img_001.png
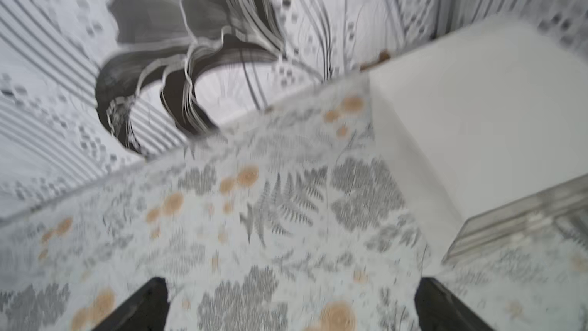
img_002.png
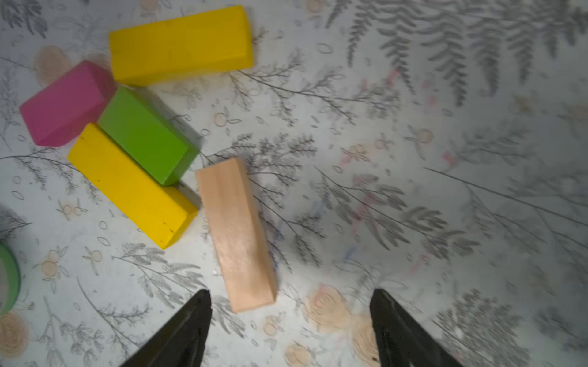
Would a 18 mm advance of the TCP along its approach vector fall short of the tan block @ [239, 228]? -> yes
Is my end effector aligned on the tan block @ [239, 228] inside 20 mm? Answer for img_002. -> no
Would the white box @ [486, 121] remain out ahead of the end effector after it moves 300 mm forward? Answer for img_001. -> no
